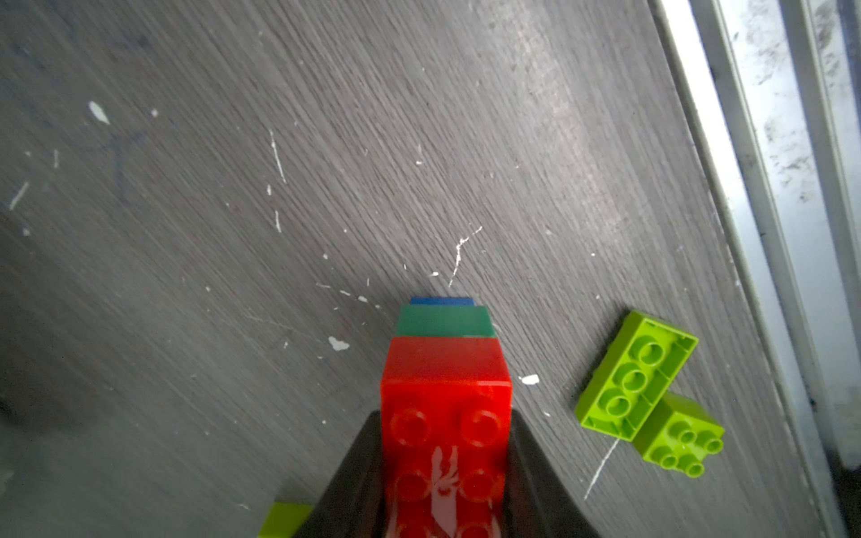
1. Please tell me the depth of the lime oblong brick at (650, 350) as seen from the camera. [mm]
155 mm or so.
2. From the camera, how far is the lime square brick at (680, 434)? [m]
About 0.150 m from the camera.
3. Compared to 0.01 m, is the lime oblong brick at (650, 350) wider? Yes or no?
yes
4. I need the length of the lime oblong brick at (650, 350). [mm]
Looks like 64 mm.
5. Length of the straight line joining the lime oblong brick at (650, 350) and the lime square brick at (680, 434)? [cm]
Estimated: 4.0 cm.
